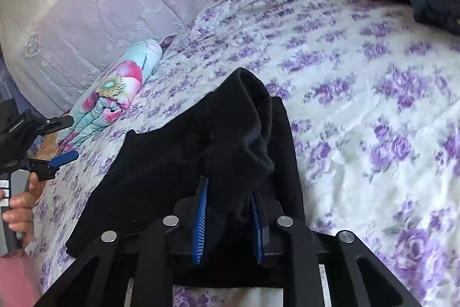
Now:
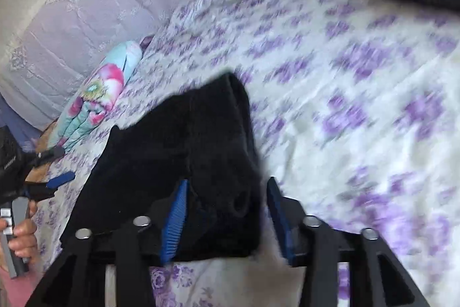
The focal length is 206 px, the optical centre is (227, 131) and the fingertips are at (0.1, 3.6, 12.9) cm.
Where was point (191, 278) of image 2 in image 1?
out of view
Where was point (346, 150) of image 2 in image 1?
[393, 183]
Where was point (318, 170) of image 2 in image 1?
[367, 203]
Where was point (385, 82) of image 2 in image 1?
[426, 115]
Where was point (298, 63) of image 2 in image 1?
[338, 84]
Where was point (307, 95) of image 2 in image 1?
[351, 121]
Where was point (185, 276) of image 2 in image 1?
[215, 305]
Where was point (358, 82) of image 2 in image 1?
[401, 112]
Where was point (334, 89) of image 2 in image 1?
[378, 117]
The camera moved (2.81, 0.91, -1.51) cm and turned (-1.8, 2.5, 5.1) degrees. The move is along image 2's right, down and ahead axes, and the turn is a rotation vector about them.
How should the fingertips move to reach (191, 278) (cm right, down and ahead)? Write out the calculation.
Same point in image 1: out of view, so can't triangulate
Estimated depth ≈ 11.2 cm
Right of the camera ≈ -2.5 cm
Down from the camera ≈ 10.0 cm
From the fingertips = (right, down, depth) − fingertips = (-2.5, 10.0, 11.2) − (0.1, 3.6, 12.9) = (-2.6, 6.4, -1.7) cm
Would closing now pinch that exact spot? no
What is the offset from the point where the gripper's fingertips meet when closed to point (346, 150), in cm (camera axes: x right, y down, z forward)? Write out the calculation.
Same point in image 1: (393, 183)
Lens distortion: too large to triangulate
Estimated depth ≈ 12.1 cm
Right of the camera ≈ 8.0 cm
Down from the camera ≈ 1.3 cm
From the fingertips = (right, down, depth) − fingertips = (8.0, 1.3, 12.1) − (0.1, 3.6, 12.9) = (7.9, -2.3, -0.8) cm
Would closing now pinch that exact spot? no
